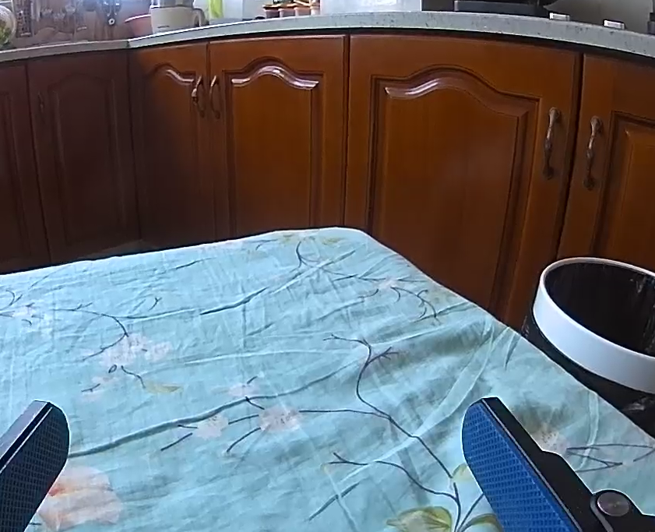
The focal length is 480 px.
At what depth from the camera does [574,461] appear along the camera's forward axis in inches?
9.70

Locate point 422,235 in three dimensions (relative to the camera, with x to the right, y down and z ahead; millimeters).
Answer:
(181, -57, 902)

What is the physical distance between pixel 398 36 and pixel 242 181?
570 mm

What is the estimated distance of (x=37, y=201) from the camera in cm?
129.6

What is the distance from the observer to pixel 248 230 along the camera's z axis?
4.062 ft

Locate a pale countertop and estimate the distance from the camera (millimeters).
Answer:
(361, 22), 820 millimeters

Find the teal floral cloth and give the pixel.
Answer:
(253,377)

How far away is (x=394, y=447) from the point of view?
0.858ft

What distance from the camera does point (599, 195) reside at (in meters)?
0.658

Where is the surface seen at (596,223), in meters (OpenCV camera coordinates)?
(0.429, -0.066, 0.674)

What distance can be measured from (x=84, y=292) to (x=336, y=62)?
2.293 ft

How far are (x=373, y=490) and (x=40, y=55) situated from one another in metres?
1.476

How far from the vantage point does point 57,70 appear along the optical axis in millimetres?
1212

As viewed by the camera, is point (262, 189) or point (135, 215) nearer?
point (262, 189)

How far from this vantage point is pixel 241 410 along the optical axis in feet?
0.932

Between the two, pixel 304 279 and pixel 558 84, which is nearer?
pixel 304 279

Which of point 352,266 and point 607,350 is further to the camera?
point 352,266

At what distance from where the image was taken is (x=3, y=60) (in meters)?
1.072

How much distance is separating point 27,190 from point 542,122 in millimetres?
1385

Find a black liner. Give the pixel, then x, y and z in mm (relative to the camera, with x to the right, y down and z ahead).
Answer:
(632, 311), at (338, 49, 450)
